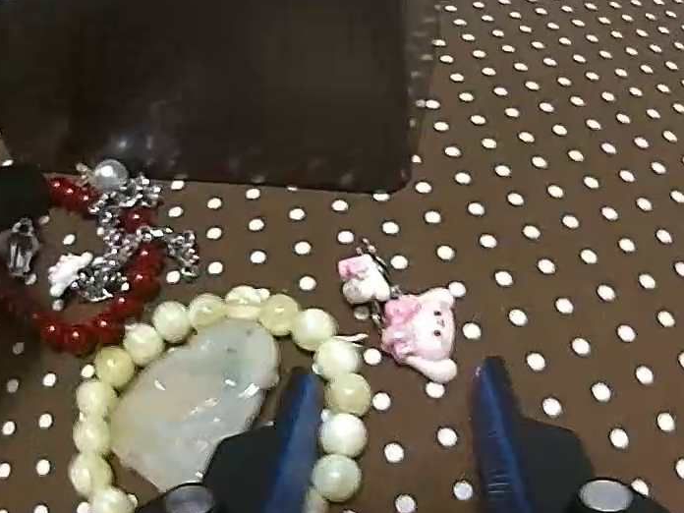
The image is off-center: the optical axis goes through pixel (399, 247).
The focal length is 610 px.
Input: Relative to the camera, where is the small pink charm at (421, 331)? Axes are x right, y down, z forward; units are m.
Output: (0.006, 0.020, 0.135)
